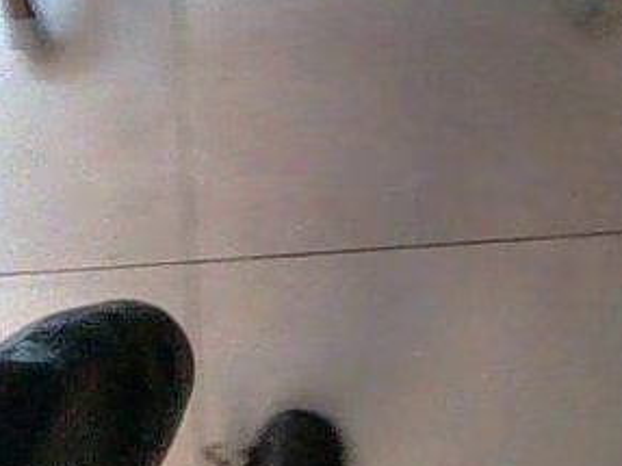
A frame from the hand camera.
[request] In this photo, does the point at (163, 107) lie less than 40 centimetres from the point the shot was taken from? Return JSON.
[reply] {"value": false}
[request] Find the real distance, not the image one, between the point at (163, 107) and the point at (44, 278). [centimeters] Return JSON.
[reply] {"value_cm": 15.8}
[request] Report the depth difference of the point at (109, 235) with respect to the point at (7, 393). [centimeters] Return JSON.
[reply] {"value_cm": 60.9}
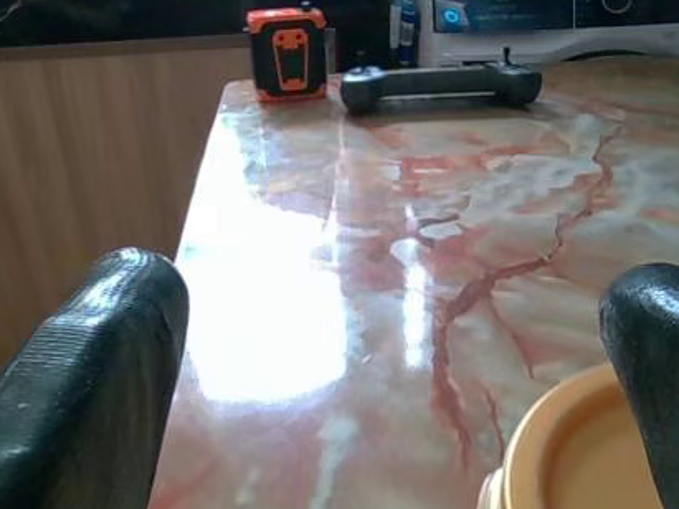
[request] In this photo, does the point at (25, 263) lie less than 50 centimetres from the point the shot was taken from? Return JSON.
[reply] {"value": false}
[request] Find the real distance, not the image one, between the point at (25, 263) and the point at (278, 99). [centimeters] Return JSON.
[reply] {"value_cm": 68.1}
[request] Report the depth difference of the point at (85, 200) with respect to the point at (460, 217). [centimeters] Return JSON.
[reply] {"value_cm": 68.7}
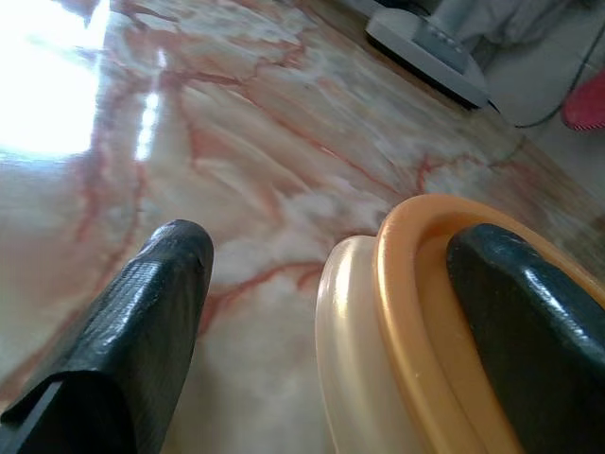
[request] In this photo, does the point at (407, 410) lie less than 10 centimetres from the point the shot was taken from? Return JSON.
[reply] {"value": true}
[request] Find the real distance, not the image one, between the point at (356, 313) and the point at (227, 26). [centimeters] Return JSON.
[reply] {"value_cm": 32.4}
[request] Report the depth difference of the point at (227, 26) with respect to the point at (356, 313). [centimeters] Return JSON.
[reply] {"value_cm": 24.6}
